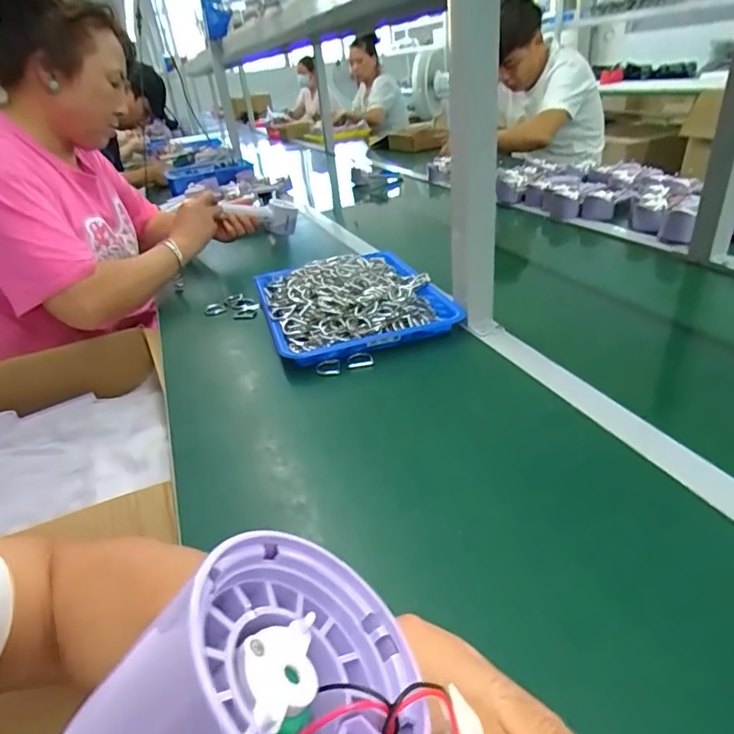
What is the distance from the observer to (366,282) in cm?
76.0

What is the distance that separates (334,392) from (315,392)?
0.93 inches

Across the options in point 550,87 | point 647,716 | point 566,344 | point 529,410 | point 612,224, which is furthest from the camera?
point 550,87

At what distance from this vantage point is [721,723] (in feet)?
0.936

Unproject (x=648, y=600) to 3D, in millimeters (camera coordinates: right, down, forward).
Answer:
(194, 161, 355)

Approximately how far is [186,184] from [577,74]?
1.318 m

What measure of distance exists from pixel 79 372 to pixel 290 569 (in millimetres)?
865

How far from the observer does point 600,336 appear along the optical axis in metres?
0.880

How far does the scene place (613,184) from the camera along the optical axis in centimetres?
118.5

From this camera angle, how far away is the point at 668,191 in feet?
3.477

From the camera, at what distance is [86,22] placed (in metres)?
0.796

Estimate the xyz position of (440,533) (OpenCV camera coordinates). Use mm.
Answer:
(70, 159, 490)

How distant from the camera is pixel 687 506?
1.295ft

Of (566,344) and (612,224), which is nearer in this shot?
(566,344)

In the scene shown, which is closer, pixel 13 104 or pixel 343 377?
pixel 343 377

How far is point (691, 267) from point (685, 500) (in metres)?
0.614

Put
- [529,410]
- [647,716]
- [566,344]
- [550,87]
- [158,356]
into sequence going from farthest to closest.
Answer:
[550,87], [566,344], [158,356], [529,410], [647,716]

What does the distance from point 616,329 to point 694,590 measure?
1.933 ft

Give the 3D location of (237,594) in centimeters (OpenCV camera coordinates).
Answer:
(-3.1, 5.5, 12.5)

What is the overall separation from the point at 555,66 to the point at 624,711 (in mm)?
1807

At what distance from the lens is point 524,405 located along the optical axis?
0.535 metres

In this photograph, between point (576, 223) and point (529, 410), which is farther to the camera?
point (576, 223)

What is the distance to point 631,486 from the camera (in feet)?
1.427
